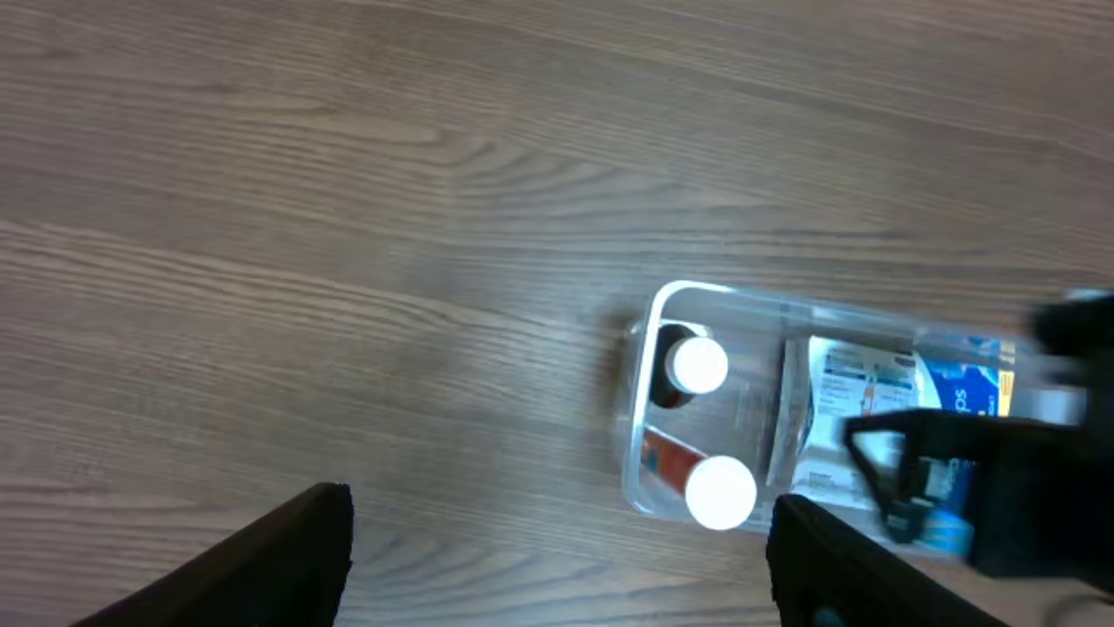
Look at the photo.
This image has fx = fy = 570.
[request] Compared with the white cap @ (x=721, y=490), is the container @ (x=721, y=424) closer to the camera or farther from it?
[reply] farther
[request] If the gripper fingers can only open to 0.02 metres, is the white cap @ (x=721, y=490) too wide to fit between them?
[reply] yes
